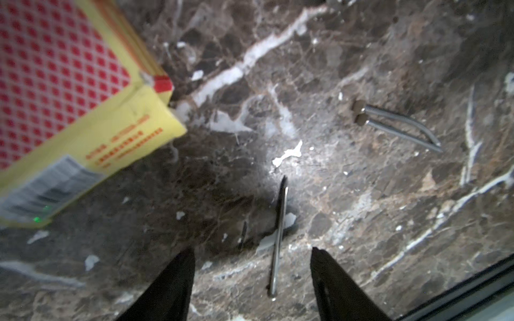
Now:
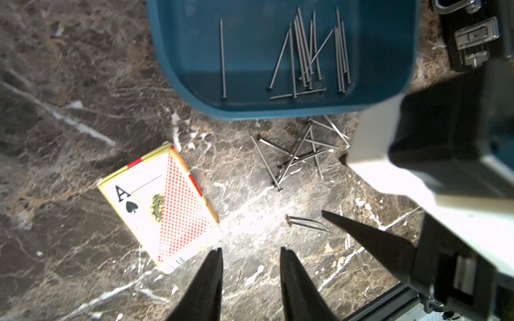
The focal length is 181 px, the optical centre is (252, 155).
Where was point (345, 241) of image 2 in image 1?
[463, 169]
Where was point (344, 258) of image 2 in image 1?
[453, 203]
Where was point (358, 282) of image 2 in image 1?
[465, 244]
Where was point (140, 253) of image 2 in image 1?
out of view
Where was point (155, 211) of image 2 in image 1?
out of view
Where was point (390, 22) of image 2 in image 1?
out of view
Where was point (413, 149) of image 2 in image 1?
moved
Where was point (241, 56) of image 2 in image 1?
out of view
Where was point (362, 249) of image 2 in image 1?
[488, 186]
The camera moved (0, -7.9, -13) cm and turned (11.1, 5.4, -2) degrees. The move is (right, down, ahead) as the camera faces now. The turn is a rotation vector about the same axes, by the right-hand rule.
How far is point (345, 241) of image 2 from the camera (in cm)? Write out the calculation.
Match in image 1: (463, 169)
Lens distortion: small, but non-square pixels can throw off triangulation
Depth by eye ≈ 27.0 cm
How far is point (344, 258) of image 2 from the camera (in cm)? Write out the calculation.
Match in image 1: (453, 203)
Lens distortion: small, but non-square pixels can throw off triangulation
Depth by eye ≈ 27.4 cm
